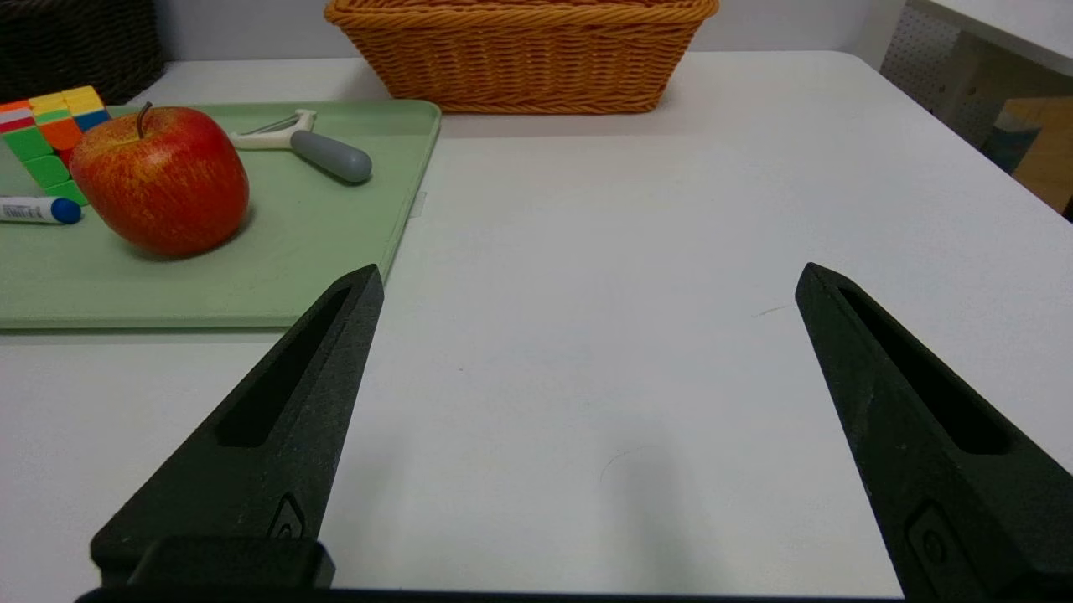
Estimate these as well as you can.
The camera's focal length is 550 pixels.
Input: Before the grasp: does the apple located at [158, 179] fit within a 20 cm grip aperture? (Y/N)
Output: Y
